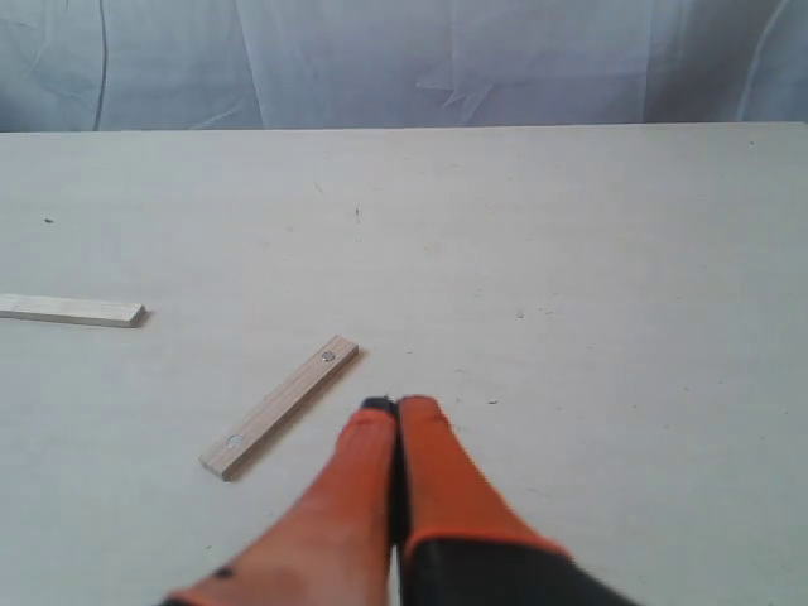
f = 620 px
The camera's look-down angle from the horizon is 37 degrees.
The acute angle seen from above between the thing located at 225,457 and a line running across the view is 56 degrees.
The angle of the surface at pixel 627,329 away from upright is 90 degrees.
